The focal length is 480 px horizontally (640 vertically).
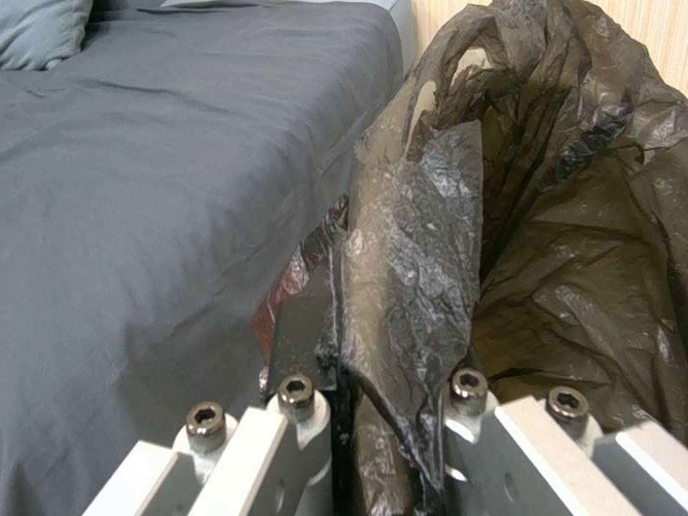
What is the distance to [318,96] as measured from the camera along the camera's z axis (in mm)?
546

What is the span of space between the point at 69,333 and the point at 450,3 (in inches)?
28.14

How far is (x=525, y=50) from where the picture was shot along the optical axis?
18.0 cm

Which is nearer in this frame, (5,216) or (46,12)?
(5,216)

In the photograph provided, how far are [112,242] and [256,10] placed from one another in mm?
524

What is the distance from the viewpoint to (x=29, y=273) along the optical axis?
36.0 cm

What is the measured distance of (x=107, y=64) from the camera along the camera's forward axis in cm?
70.4

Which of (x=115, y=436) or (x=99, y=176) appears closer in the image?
(x=115, y=436)

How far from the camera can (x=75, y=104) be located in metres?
0.61

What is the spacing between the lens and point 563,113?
0.18 meters

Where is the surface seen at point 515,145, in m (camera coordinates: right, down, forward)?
(0.067, -0.033, 0.192)

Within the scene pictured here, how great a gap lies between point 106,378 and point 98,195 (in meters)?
0.18

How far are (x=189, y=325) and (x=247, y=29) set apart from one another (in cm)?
48.2

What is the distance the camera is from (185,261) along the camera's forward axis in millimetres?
368

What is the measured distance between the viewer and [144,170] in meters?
0.46

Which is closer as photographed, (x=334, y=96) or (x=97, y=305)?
(x=97, y=305)

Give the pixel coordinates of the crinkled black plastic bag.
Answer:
(536, 215)

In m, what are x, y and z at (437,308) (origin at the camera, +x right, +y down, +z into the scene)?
(0.023, 0.010, 0.120)
